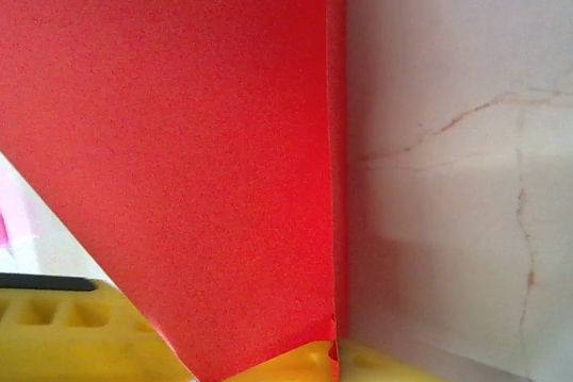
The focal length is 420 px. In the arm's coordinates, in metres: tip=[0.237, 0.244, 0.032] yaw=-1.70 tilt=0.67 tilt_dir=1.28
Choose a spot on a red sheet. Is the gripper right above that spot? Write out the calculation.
Red sheet: at (167, 90)
Where the gripper would land: (386, 318)
Offset right in the image ≈ -0.053 m
Offset up in the image ≈ 0.057 m
Image right, in the arm's axes = (cos(yaw), sin(yaw)) = (cos(-1.70), sin(-1.70)) = (-0.129, -0.992)
Image up, in the arm's axes = (-sin(yaw), cos(yaw)) = (0.992, -0.129)
Move = offset right × image right + offset up × image up = -0.053 × (-0.129, -0.992) + 0.057 × (0.992, -0.129) = (0.063, 0.045) m
Goal = tip + move = (0.237, 0.244) + (0.063, 0.045) = (0.300, 0.289) m
Distance to move = √(0.063² + 0.045²) = 0.077 m
Lined up (within 0.02 m)? 0.077 ≥ 0.02, so no
